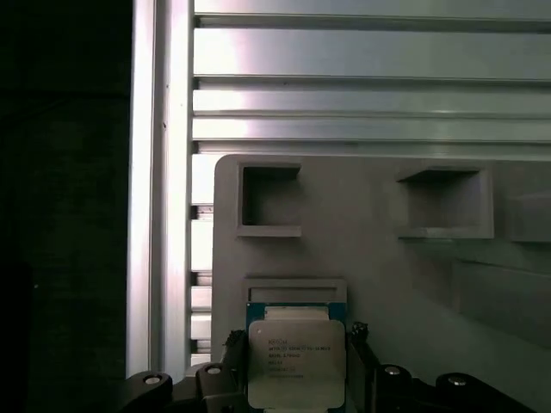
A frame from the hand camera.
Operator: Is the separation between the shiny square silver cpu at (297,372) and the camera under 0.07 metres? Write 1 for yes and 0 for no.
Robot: 0
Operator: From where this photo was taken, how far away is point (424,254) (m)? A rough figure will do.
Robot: roughly 0.20 metres
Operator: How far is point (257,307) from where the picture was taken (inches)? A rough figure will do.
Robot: roughly 6 inches
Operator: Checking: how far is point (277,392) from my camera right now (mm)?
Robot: roughly 150 millimetres
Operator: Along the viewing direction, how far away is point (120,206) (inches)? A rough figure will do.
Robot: roughly 41 inches
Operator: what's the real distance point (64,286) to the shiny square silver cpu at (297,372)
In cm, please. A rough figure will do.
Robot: roughly 110 centimetres
